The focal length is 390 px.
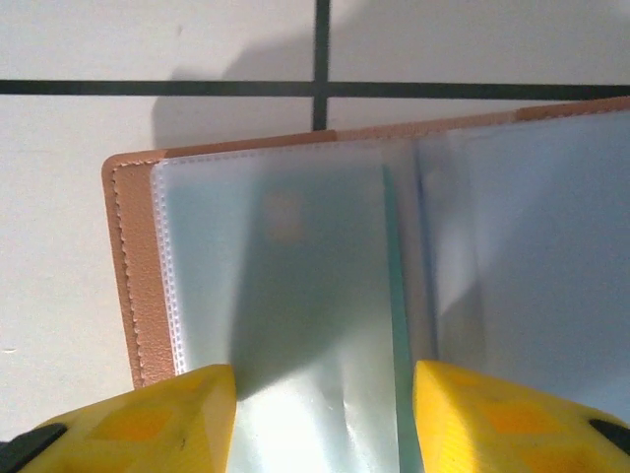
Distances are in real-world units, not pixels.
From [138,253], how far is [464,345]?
0.292ft

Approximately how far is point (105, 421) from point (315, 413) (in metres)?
0.05

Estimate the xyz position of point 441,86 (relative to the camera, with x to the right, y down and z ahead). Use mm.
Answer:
(32, -39, 97)

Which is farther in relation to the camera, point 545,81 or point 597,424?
point 545,81

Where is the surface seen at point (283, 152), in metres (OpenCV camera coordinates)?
(-0.008, -0.023, 0.101)

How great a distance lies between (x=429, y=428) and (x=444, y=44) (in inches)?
3.56

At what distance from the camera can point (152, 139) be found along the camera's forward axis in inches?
4.04

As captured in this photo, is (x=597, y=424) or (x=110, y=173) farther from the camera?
(x=110, y=173)

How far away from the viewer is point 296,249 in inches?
3.98

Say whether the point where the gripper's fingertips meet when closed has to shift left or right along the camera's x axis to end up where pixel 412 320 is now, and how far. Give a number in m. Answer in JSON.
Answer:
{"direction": "right", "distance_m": 0.024}

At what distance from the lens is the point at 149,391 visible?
76mm

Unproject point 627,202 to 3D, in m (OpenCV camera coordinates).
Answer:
(0.078, -0.009, 0.096)

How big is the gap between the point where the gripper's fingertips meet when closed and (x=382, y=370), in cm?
1.8

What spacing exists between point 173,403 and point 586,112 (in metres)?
0.11

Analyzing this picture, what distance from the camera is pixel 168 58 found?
0.10 m

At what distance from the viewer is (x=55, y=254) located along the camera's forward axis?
10.6 cm

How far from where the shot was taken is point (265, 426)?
104 millimetres

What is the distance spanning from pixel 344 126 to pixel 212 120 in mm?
34

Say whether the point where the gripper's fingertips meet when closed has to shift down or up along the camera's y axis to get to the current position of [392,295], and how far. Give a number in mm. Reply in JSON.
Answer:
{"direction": "up", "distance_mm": 20}

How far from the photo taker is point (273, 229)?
0.332ft

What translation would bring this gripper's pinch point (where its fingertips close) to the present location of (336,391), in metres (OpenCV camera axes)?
(0.004, 0.006, 0.010)

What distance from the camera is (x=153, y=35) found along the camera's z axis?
101 mm

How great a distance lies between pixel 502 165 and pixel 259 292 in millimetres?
70

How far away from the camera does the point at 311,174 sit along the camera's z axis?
101 millimetres
